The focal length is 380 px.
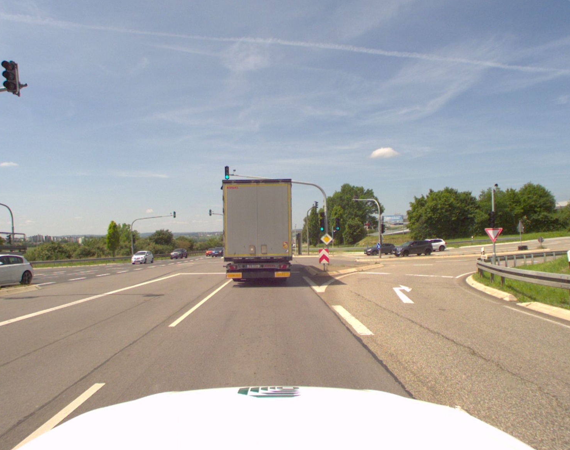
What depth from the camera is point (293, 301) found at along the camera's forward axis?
10.1 meters

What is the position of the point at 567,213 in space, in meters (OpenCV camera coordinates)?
(48.29, -1.82, 67.93)

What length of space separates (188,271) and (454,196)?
5773 cm

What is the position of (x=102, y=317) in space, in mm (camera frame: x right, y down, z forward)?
(-3972, 1984, 7792)

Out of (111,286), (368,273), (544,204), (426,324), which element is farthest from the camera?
(544,204)

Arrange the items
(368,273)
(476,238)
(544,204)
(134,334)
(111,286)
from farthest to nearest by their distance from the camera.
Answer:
(544,204) > (476,238) > (368,273) > (111,286) > (134,334)

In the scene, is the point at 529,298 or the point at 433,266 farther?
the point at 433,266

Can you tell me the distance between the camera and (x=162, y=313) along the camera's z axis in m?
8.52

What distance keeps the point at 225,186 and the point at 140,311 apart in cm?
612

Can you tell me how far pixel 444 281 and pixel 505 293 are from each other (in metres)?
5.13

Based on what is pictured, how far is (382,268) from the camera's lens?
23746mm

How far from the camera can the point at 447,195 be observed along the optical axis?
2640 inches

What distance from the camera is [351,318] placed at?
7780 mm

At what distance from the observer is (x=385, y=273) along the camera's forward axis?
19.9 m

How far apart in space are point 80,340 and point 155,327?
1.30 metres

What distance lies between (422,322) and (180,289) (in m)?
8.79

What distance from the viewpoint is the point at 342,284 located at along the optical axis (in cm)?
1464

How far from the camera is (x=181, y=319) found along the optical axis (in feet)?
25.2

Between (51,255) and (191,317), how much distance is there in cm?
5924

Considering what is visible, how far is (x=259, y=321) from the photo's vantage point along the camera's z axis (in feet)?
24.5

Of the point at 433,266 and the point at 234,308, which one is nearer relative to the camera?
the point at 234,308

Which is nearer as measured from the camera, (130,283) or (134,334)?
(134,334)

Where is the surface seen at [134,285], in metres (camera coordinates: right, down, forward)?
(-6.10, 2.42, 14.69)
